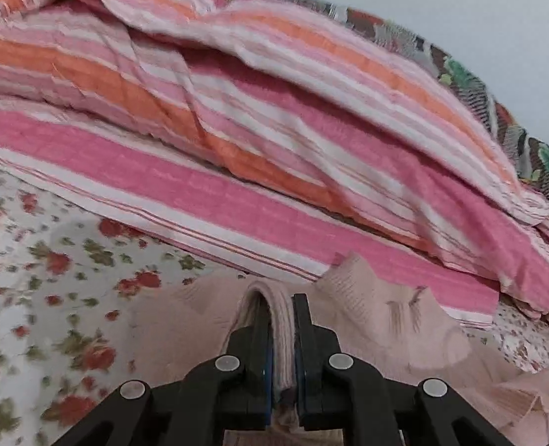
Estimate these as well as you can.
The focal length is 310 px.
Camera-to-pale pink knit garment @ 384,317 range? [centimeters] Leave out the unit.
26.6

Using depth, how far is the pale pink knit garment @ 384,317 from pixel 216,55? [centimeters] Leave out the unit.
30.1

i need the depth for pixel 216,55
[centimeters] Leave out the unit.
26.4

